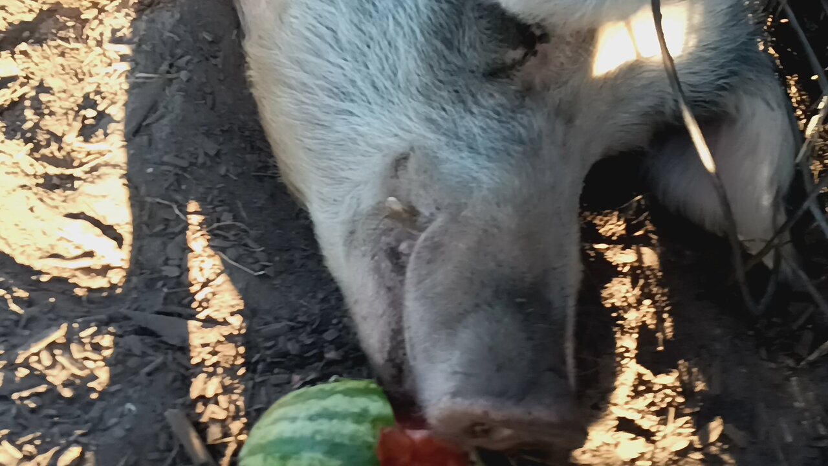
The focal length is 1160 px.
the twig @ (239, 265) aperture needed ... 4 millimeters
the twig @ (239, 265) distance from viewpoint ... 1104 millimeters
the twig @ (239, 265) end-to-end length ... 50 millimeters
